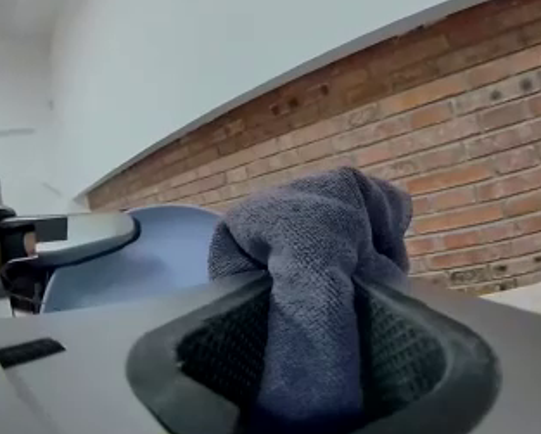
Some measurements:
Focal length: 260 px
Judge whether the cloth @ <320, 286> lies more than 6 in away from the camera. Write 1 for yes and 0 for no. 0
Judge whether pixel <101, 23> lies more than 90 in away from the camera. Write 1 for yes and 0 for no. 0
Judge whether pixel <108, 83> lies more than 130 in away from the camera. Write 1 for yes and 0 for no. 0
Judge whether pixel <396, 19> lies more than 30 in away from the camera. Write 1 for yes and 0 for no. 0
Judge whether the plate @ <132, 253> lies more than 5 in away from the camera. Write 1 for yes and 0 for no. 1
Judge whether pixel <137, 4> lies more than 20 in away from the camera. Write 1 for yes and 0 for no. 1
